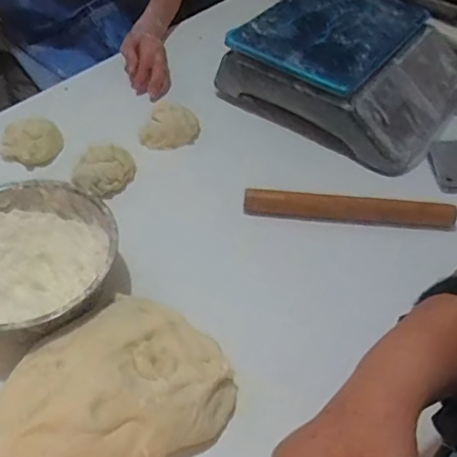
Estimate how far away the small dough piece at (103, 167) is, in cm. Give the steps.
Edges: (82, 155), (133, 180)
Real size ≈ 8.2 cm
Apparent size = √((133 - 82)² + (180 - 155)²) = 57 px
Focal length ≈ 530 px
Depth = focal length · real size / apparent size = 530 · 8.2 / 57 = 76.2 cm
